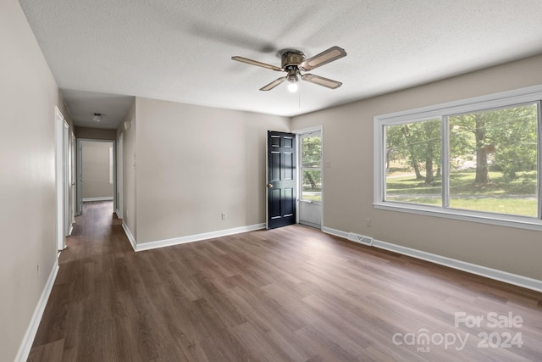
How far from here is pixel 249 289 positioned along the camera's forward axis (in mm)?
2705

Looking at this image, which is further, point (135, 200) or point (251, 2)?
point (135, 200)

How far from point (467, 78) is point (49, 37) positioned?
4.48m

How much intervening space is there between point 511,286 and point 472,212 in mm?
865

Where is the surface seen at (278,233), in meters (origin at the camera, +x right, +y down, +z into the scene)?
(0.14, 1.06, 4.96)

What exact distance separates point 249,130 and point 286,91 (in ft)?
5.37

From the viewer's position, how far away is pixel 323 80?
2605 mm

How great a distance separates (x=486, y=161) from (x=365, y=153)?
5.26 ft

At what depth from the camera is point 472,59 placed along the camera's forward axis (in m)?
2.68

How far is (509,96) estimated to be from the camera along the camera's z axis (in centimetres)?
276

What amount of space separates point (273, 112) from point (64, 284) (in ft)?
14.2

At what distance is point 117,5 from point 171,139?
260cm

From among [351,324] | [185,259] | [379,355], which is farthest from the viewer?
[185,259]

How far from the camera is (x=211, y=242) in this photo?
4.43 metres

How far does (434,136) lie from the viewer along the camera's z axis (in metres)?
3.51

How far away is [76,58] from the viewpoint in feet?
8.57

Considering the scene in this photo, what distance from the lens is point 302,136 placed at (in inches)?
228

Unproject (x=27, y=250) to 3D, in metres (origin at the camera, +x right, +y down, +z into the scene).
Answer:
(-1.88, 0.54, 1.91)

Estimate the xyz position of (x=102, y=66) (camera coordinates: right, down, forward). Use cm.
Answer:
(-191, -130, 281)

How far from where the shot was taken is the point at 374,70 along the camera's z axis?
2988 mm

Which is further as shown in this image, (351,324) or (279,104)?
(279,104)

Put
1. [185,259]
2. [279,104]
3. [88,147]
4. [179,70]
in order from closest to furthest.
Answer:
[179,70]
[185,259]
[279,104]
[88,147]

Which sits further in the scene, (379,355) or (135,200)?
(135,200)
